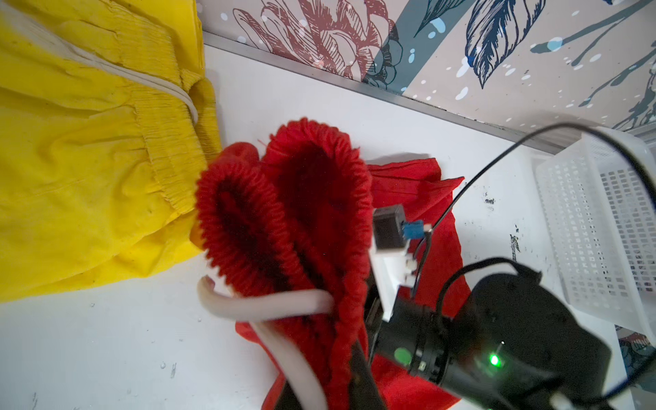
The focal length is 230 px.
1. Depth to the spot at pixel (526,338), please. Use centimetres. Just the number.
13.9
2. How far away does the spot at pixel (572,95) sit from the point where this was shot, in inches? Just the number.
17.8
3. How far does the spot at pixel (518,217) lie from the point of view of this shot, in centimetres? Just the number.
45.9
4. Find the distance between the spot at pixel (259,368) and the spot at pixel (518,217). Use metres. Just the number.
0.521
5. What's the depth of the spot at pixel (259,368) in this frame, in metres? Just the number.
0.248
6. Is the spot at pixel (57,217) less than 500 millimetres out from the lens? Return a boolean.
True
